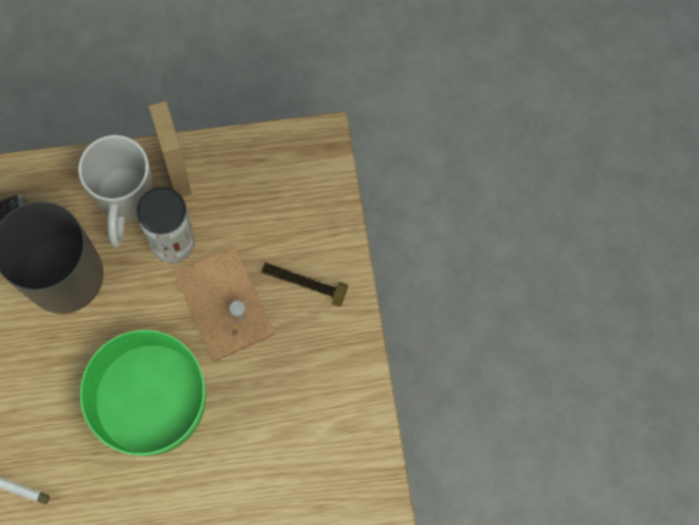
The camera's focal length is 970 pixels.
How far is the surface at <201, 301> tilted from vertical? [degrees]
90
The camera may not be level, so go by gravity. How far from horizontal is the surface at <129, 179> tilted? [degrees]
0
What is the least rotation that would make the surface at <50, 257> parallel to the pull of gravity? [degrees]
90
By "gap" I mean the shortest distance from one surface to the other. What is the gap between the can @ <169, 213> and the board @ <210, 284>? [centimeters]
1
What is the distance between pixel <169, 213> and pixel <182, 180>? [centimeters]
10
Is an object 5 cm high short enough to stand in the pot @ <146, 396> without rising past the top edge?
yes
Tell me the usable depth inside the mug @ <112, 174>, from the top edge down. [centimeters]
9
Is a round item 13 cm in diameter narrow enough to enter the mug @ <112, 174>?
no
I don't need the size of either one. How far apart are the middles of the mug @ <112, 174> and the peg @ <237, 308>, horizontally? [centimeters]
21
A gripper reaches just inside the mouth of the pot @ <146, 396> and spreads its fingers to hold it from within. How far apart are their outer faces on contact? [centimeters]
13
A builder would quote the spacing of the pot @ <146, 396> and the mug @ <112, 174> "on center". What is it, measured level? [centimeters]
25
